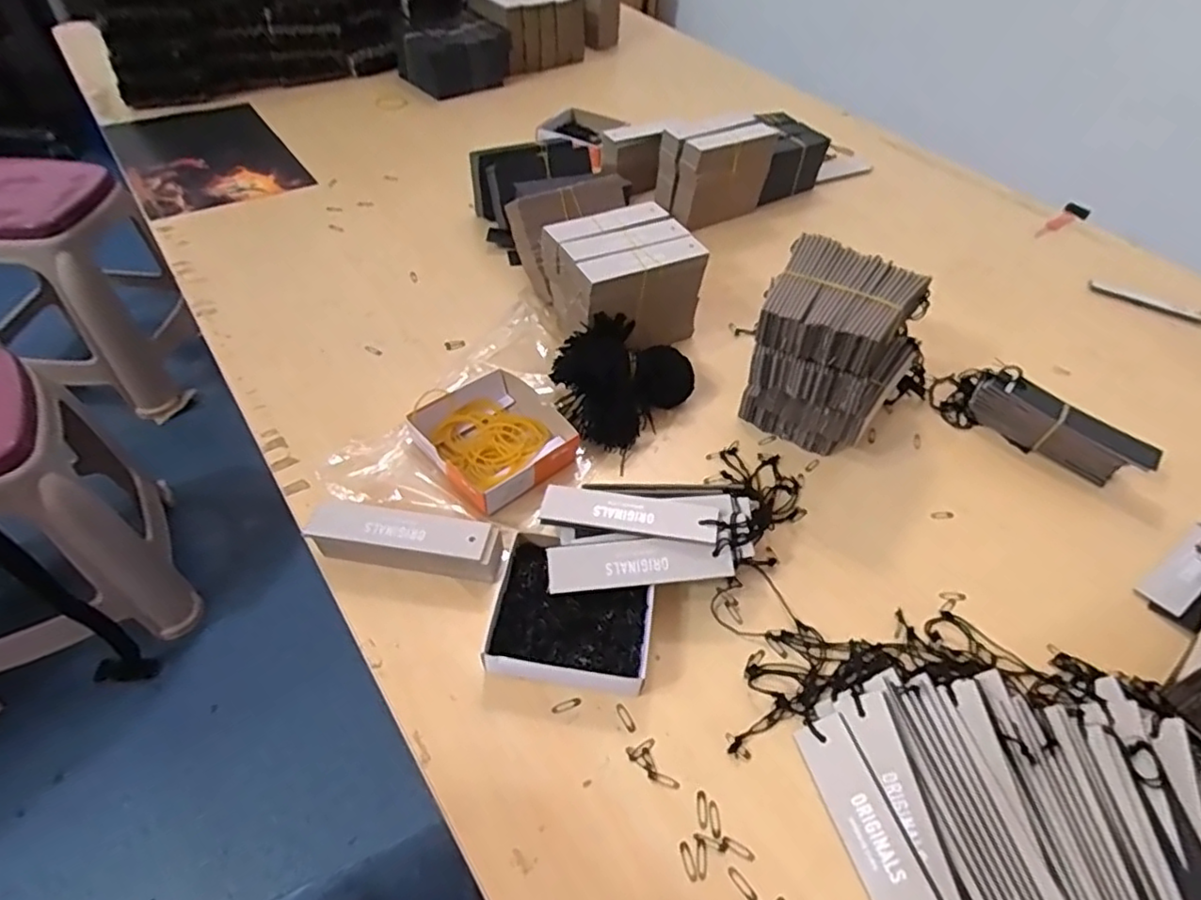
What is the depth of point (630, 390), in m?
0.550
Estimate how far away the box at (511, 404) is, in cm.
53.9
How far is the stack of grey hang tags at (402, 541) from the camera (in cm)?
46.3
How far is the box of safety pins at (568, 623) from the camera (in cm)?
43.4
